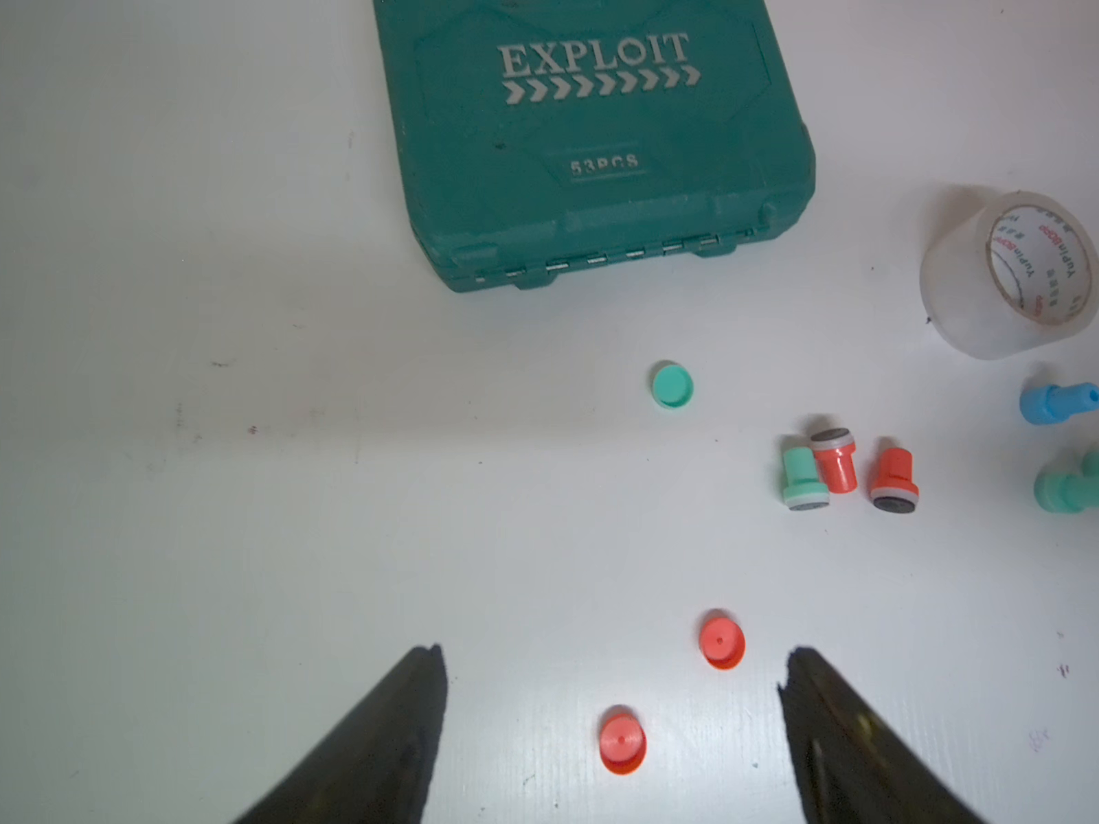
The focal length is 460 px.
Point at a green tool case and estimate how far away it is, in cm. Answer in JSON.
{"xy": [600, 130], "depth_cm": 26.5}
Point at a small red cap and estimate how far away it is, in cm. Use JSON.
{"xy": [720, 636], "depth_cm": 27.4}
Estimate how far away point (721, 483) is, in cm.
29.3
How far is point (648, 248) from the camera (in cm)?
28.3
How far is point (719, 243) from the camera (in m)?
0.293
